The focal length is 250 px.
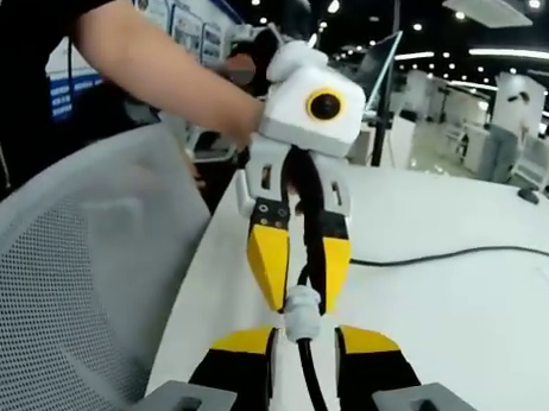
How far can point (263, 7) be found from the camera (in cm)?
359.5

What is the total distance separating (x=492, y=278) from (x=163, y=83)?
1.679ft

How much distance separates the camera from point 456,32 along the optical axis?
9.048ft

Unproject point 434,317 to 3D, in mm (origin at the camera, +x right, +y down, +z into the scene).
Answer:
(172, 124, 215)

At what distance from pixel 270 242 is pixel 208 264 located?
0.172m

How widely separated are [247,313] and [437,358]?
0.196 metres

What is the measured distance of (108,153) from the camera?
243 millimetres

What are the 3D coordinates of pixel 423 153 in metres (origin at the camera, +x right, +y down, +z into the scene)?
(2.448, -0.865, 3.577)

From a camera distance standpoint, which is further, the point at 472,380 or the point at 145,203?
the point at 145,203

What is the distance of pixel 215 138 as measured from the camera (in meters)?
1.648

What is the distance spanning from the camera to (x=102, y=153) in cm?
23.6

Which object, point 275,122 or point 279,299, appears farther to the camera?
point 275,122

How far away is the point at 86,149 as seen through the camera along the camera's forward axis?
0.713 ft

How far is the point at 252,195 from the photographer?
169 mm

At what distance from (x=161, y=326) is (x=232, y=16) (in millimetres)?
4652

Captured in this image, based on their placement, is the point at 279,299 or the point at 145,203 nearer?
the point at 279,299

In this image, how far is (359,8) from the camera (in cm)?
329.1

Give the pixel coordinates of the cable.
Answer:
(311, 380)
